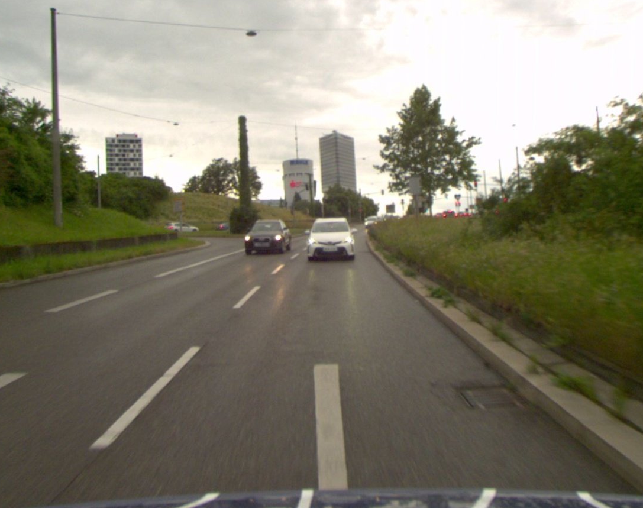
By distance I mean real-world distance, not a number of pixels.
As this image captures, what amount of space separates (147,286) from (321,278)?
15.7ft

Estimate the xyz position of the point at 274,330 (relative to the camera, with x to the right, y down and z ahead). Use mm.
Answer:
(-882, 1153, 8323)

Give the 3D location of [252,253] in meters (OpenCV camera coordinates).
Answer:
(-3.70, -0.07, 25.06)

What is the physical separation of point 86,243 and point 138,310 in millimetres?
13749

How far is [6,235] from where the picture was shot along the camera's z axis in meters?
19.5

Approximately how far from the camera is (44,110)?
98.0 feet

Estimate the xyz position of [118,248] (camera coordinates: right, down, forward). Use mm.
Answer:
(-10253, -333, 25461)

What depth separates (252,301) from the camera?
11076 mm

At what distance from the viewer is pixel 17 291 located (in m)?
13.7

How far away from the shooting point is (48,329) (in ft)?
28.3

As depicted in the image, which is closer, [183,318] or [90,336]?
[90,336]

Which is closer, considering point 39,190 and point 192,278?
point 192,278

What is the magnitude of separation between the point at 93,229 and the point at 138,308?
18444 mm

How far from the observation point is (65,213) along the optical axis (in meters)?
27.0

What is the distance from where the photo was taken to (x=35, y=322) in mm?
9249

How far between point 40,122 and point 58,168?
1056cm

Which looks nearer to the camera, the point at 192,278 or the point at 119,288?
the point at 119,288

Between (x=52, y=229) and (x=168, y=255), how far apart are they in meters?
5.22

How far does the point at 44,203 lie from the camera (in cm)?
2647

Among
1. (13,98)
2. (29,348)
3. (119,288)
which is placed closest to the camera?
(29,348)

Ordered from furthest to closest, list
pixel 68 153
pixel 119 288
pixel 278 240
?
pixel 68 153
pixel 278 240
pixel 119 288

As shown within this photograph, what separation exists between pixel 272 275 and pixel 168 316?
640 cm

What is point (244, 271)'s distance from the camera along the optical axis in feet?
57.6
